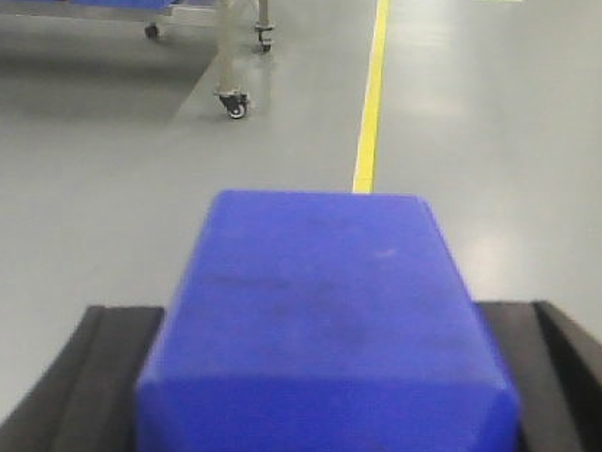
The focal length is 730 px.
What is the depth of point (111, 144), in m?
2.320
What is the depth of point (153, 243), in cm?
183.3
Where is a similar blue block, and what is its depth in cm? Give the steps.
Location: (326, 384)
Endpoints: (146, 360), (500, 360)
Span in pixels = 500 - 146 = 354 px
True span: about 3.8 cm
Distance = focal length * true span / span in pixels = 730 * 3.8 / 354 = 7.8 cm
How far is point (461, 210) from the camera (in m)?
1.972
